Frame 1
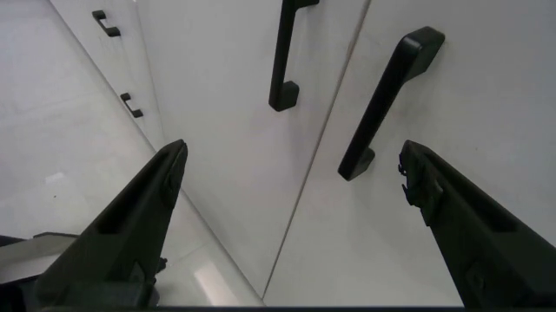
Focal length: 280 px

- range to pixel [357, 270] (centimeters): 24
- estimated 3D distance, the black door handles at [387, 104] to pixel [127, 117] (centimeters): 104
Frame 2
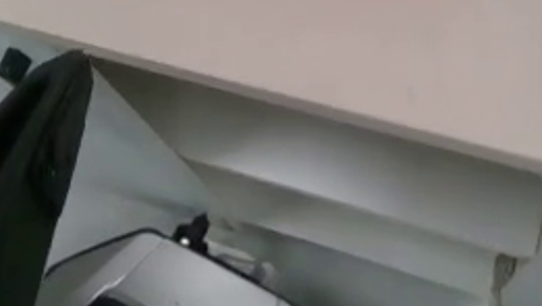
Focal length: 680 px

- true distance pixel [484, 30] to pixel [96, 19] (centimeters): 20
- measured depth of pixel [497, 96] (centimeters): 31
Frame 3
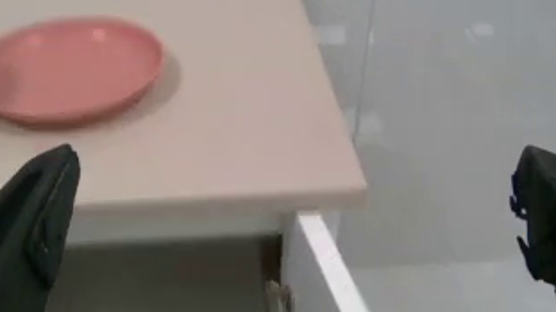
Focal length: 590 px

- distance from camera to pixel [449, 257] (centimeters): 138
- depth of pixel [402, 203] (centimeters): 126
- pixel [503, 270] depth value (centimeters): 130
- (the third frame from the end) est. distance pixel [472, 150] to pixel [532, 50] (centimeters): 4
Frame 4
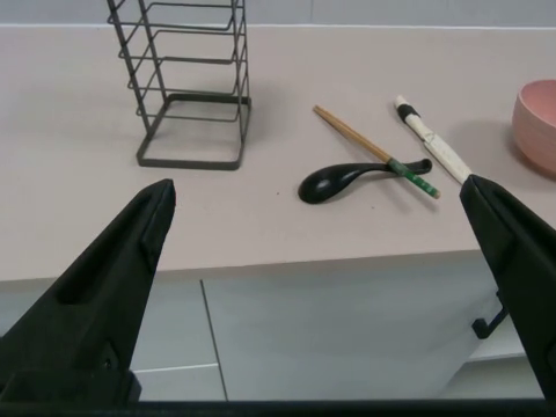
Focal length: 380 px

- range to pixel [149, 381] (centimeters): 53
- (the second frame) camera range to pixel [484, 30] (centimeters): 32
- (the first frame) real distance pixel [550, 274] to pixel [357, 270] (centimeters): 19
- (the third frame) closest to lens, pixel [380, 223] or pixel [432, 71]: pixel [432, 71]
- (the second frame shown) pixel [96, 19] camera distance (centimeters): 37
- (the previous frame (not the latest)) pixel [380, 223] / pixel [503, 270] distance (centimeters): 30
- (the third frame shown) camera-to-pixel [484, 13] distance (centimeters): 98
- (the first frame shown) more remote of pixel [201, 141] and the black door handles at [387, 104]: pixel [201, 141]
